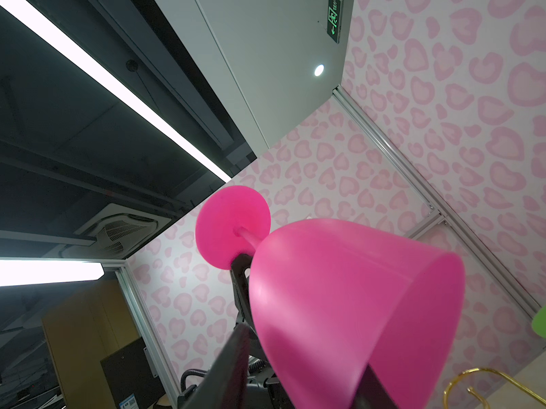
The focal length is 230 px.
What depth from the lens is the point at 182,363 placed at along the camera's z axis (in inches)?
31.39

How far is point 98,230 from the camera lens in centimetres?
250.2

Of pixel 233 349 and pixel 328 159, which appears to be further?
pixel 328 159

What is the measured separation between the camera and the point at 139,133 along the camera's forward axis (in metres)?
2.720

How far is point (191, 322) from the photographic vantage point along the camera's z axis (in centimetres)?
82.4

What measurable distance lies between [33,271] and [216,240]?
69.5 cm

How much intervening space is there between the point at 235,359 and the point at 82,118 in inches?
116.76

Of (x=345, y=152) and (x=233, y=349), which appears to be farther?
(x=345, y=152)

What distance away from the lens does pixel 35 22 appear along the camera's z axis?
111.1 cm

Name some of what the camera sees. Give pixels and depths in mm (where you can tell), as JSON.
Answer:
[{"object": "ceiling vent", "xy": [117, 230], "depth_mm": 2681}, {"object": "green exit sign", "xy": [334, 19]}]

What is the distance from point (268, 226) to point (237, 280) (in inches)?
2.22

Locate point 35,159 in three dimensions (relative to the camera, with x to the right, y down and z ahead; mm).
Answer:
(-1775, -319, 1832)

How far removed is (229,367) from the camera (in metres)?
0.071

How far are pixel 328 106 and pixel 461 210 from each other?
0.561 metres

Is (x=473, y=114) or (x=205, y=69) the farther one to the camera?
(x=205, y=69)

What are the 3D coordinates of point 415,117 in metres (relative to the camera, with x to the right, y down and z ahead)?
(0.398, -0.229, 0.618)

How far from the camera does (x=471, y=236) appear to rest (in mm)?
664

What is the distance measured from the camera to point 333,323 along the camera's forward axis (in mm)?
67
